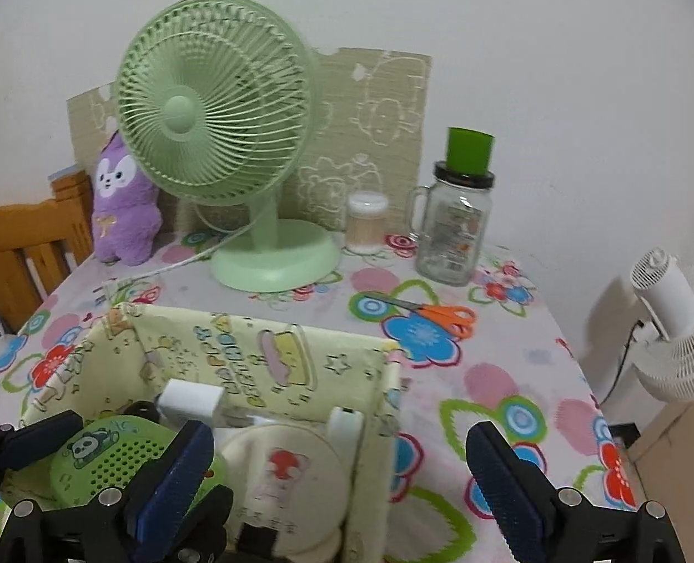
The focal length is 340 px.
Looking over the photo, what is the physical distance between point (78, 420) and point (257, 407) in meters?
0.122

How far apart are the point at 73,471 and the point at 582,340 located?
870 mm

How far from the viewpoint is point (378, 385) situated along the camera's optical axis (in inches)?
6.91

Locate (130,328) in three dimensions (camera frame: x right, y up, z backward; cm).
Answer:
(-15.1, -2.8, -20.2)

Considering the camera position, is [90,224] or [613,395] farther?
[613,395]

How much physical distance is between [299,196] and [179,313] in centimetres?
35.2

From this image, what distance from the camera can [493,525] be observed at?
16.9 centimetres

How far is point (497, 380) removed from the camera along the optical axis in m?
0.281

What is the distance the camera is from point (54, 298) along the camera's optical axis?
37.1 centimetres

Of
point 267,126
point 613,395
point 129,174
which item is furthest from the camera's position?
point 613,395

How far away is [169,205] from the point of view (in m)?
0.509

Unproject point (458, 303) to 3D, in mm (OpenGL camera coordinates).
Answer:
(128, -23, -380)

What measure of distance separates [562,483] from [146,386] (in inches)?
13.06

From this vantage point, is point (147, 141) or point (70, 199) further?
point (70, 199)

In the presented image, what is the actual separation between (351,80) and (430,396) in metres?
0.409

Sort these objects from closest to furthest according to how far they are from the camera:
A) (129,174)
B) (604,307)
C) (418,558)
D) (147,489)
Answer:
1. (147,489)
2. (418,558)
3. (129,174)
4. (604,307)

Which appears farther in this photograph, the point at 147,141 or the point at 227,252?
the point at 227,252

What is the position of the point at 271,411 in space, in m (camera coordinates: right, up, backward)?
(-0.052, -0.088, -0.217)

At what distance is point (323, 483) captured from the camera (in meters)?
0.152

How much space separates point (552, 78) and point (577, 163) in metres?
0.149

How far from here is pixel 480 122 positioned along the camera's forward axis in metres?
0.439

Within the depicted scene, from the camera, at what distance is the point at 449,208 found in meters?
0.365

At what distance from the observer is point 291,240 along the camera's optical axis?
1.438ft
